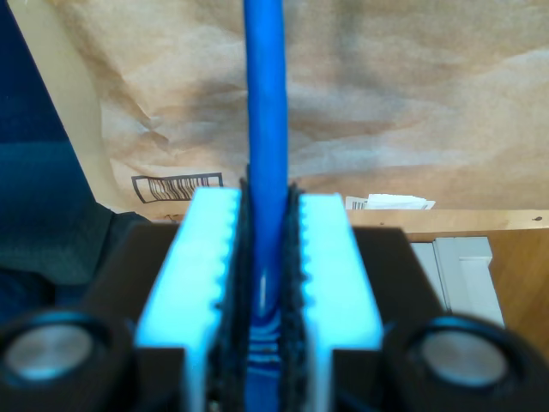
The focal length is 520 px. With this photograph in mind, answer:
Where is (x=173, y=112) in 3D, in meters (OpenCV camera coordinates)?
(-0.082, -0.071, 0.400)

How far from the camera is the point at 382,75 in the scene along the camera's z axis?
381 millimetres

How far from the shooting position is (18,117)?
1.601 feet

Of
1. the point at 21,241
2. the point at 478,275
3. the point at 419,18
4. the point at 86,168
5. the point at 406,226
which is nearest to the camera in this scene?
the point at 419,18

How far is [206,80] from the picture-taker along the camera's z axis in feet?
1.26

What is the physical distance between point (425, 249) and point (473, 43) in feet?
5.65

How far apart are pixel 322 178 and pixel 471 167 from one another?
0.12 metres

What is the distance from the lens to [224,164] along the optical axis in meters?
0.43

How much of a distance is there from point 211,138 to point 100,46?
104 mm

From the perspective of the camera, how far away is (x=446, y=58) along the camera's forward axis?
1.215ft

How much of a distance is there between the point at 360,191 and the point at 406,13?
155 mm

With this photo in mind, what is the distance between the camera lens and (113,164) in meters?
0.44

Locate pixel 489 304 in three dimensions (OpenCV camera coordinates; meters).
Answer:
(0.724, 0.346, 1.826)

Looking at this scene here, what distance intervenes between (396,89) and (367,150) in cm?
5.5

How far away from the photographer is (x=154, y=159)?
0.43 metres

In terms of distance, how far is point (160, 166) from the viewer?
436mm

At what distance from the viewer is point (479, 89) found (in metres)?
0.38

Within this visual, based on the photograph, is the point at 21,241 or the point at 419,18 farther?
the point at 21,241

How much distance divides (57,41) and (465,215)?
1.480ft

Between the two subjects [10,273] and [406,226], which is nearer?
[406,226]

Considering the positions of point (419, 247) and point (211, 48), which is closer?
point (211, 48)

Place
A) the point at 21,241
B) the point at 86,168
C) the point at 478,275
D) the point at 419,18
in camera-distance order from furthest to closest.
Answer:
the point at 478,275, the point at 21,241, the point at 86,168, the point at 419,18

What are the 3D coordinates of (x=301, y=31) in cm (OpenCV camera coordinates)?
(1.4, -11.8, 35.9)
